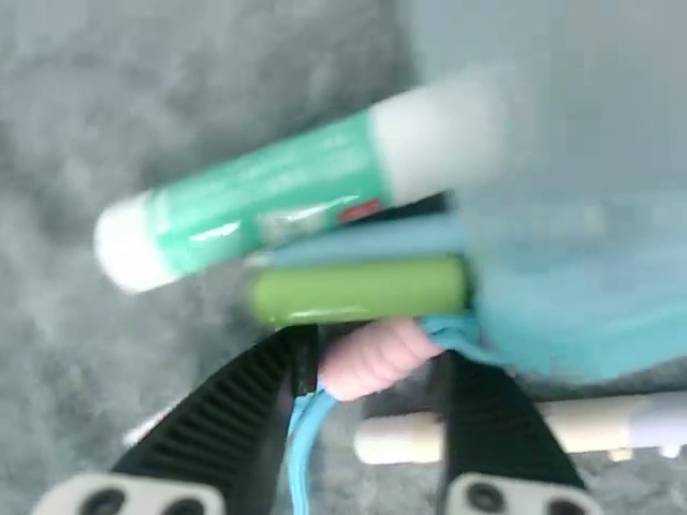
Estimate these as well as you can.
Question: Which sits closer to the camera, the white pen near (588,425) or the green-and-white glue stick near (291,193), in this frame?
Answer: the green-and-white glue stick

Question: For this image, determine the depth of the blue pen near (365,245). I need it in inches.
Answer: It's roughly 4.4 in from the lens.

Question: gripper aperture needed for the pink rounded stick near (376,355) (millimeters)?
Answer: That'd be about 16 mm.

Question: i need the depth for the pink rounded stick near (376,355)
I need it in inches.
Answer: Its depth is about 4.8 in.

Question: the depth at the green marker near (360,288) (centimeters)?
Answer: 11.1 cm from the camera.

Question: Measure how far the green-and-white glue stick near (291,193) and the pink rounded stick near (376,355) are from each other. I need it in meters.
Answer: Estimated: 0.047 m.

